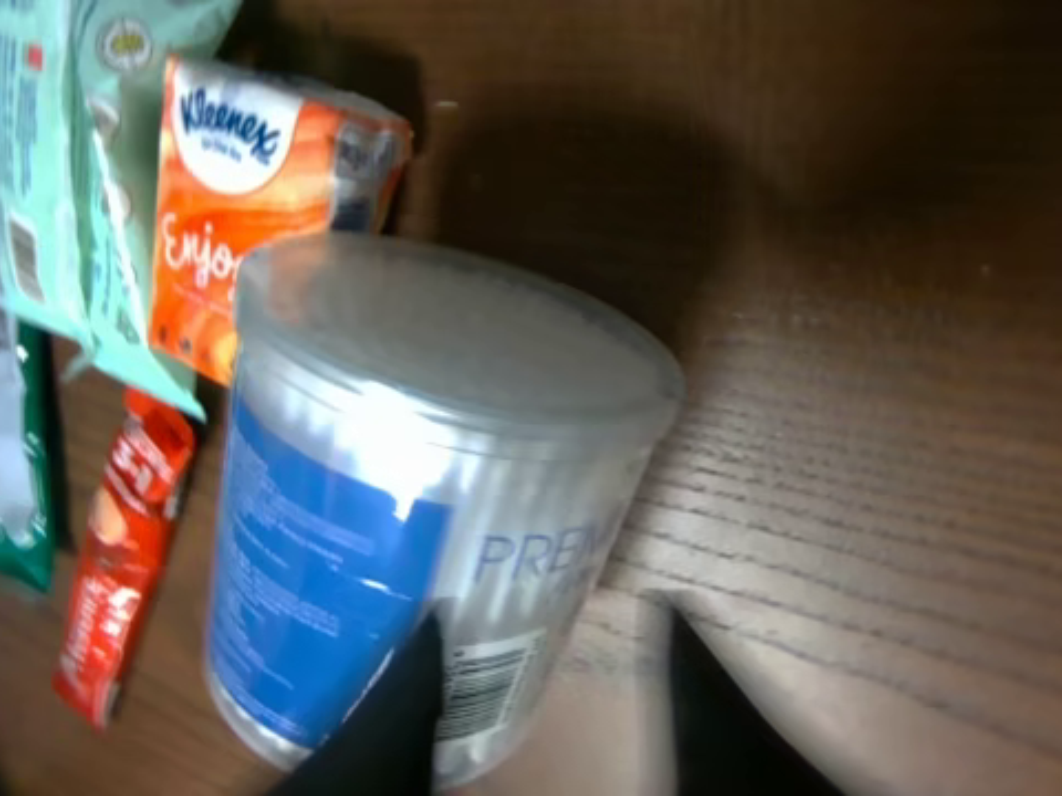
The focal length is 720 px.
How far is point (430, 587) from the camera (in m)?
0.10
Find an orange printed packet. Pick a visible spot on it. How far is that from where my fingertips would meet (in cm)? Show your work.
Where the fingertips would meet: at (538, 658), depth ~ 9.5 cm
Orange printed packet: at (136, 498), depth ~ 22.5 cm
Forward = object depth - fingertip depth = 22.5 - 9.5 = 13.0 cm
Right of the fingertips ~ -12.7 cm
Down from the fingertips ~ -0.2 cm
Distance = sqrt(forward**2 + right**2 + down**2) = sqrt(13.0**2 + (-12.7)**2 + (-0.2)**2) = 18.2 cm
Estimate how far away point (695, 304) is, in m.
0.15
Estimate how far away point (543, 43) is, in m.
0.15
